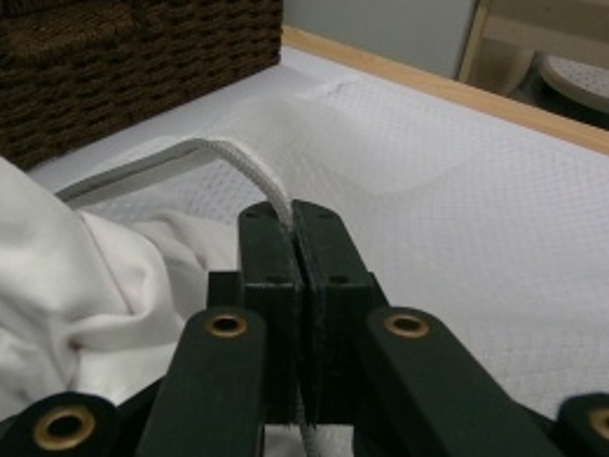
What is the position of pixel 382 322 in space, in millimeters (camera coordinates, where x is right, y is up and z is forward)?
(11, -13, 73)

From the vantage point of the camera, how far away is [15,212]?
0.327ft

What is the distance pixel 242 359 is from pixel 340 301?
21mm

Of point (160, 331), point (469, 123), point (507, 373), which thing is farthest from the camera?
point (469, 123)

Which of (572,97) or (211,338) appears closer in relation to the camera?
(211,338)

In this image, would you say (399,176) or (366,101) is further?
(366,101)

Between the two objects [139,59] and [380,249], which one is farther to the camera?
[139,59]

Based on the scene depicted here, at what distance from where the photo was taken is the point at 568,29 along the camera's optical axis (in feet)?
4.14

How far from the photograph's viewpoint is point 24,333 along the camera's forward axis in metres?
0.10

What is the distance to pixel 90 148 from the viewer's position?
316 mm

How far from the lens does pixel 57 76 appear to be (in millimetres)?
279

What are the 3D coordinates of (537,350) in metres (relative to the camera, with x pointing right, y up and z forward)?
(0.094, -0.049, 0.221)

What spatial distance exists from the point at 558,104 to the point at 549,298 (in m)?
1.73

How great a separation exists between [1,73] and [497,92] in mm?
1685

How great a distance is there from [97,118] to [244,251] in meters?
0.27

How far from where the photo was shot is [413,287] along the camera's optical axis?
243 millimetres

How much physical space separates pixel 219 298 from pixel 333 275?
0.02 m

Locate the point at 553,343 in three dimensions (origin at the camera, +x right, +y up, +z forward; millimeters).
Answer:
(102, -47, 225)

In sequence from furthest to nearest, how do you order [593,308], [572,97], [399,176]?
[572,97], [399,176], [593,308]

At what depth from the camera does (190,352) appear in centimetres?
6.4

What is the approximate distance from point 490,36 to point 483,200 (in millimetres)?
1230

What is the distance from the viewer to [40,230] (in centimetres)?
10.4

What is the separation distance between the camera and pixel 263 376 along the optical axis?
6.2 centimetres
